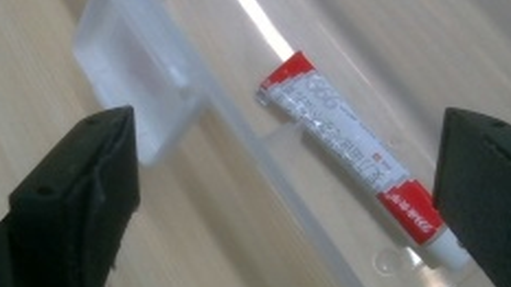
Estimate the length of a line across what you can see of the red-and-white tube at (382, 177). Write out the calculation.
Real span ~ 12.8 cm
Opposite edges: (276, 70), (465, 261)
Span in the image = sqrt((465 - 276)**2 + (261 - 70)**2) = 269 px
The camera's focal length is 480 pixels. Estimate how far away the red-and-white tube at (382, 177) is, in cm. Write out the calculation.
Distance from the camera = focal length * real span / span in the image = 480 * 12.8 / 269 = 22.8 cm
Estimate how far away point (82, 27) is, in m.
0.208
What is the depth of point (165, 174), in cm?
24.8
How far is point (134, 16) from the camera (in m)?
0.164
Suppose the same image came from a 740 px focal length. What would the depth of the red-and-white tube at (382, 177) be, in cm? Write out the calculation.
Distance from the camera = focal length * real span / span in the image = 740 * 12.8 / 269 = 35.2 cm
